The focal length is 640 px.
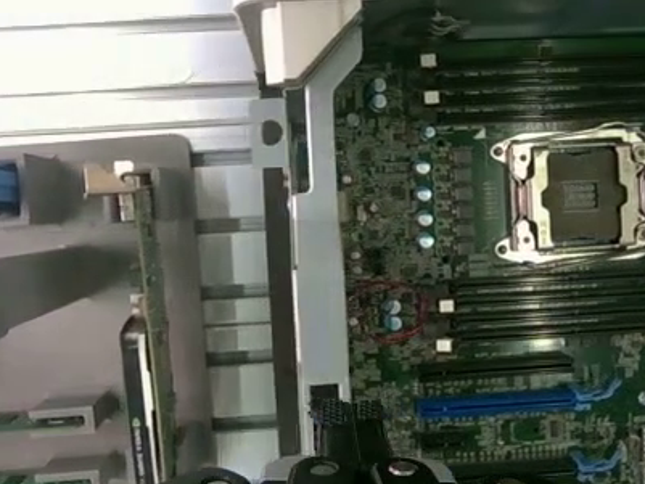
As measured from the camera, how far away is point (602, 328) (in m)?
0.367

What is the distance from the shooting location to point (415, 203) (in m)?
0.360

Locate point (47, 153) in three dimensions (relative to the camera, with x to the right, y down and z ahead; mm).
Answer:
(-160, -52, 366)

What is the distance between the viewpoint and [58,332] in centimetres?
36.9

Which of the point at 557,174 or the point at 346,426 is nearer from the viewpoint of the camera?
the point at 346,426

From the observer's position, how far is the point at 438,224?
0.361 metres

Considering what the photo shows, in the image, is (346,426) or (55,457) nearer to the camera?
(346,426)

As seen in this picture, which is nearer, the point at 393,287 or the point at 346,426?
the point at 346,426

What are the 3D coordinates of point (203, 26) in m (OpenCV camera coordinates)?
(-0.070, -0.128, 0.371)

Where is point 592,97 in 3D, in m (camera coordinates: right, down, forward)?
(0.154, -0.083, 0.358)

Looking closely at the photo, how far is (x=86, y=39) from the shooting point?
14.54 inches

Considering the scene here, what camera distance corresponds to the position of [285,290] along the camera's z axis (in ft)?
1.183

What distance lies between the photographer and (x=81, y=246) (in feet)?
1.204

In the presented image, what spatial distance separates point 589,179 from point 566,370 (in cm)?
11.0

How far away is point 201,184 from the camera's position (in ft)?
1.233

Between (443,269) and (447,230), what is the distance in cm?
2.2

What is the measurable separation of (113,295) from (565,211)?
0.265 meters

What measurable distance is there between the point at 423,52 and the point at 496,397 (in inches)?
7.91

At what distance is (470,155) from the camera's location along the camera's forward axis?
0.355 metres

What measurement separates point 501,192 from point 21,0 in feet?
0.990

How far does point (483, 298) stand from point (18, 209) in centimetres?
25.8
